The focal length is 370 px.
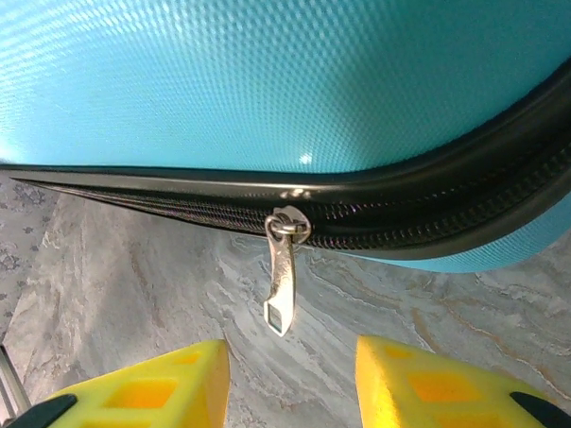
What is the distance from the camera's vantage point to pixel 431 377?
0.232ft

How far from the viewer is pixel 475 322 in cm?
15.4

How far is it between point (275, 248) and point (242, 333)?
0.166 m

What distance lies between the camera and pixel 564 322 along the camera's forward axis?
135mm

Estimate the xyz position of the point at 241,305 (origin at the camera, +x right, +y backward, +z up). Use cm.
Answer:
(-3.0, -25.0, -6.2)

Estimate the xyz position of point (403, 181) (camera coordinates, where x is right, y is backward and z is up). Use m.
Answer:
(0.023, -0.072, 0.006)

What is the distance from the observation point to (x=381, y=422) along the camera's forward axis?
2.79 inches

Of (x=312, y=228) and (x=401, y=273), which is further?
(x=401, y=273)

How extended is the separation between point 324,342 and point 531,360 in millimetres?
96

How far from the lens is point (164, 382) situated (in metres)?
0.071

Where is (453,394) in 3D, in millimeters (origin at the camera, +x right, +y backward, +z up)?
(32, -70, -35)

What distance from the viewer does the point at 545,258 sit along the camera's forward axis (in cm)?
14.4

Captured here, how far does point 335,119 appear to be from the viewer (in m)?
0.065

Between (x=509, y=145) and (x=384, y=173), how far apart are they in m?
0.023

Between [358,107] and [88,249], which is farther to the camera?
[88,249]

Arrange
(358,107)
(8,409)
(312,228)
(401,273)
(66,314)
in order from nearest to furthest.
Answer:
1. (358,107)
2. (312,228)
3. (401,273)
4. (66,314)
5. (8,409)

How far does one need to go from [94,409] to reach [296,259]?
17.4 centimetres

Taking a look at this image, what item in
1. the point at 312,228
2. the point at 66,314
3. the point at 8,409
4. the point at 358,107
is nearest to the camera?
the point at 358,107

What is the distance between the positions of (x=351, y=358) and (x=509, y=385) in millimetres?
129

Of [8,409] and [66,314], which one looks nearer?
[66,314]

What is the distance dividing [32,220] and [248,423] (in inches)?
22.80

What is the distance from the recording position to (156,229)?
14.06 inches

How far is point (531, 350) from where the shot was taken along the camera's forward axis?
0.139 metres
